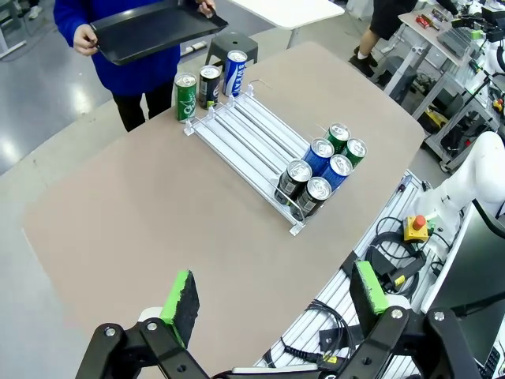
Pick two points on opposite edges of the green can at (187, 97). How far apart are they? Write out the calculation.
Real size ≈ 4.9 cm
Opposite edges: (175, 97), (196, 97)
Size in pixels = 196 − 175 = 21 px
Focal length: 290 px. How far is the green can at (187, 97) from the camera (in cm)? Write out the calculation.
Depth = focal length × real size / size in pixels = 290 × 4.9 / 21 = 67.7 cm
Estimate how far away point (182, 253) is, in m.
0.57
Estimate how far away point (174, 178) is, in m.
0.64
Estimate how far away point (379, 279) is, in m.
0.78
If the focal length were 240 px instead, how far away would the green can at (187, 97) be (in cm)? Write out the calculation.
Depth = focal length × real size / size in pixels = 240 × 4.9 / 21 = 56.0 cm
